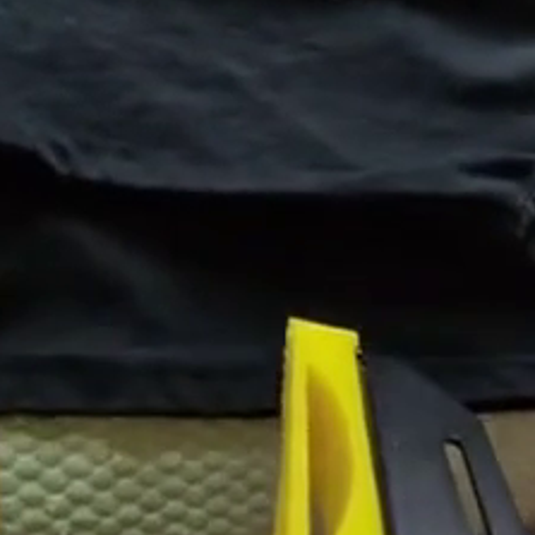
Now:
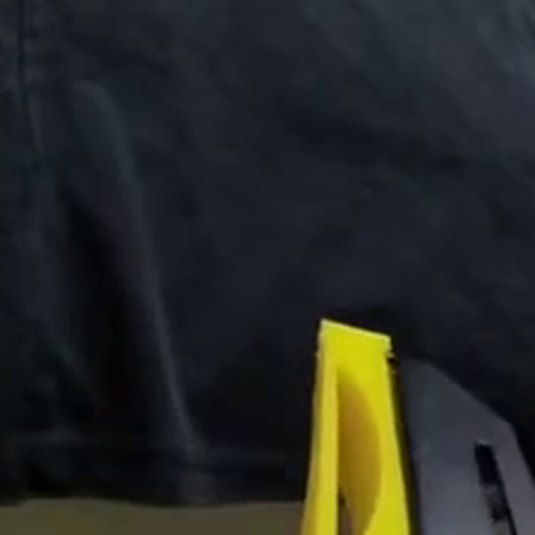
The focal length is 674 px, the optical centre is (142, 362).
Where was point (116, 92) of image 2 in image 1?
[56, 108]
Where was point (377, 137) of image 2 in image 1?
[384, 111]
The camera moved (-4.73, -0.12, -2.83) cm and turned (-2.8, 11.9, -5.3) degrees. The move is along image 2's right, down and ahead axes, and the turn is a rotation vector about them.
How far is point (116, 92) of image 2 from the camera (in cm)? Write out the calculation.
Same point in image 1: (56, 108)
Lens distortion: too large to triangulate
Depth ~ 20.4 cm
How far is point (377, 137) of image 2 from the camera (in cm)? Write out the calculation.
Same point in image 1: (384, 111)
Lens distortion: too large to triangulate
Depth ~ 24.5 cm
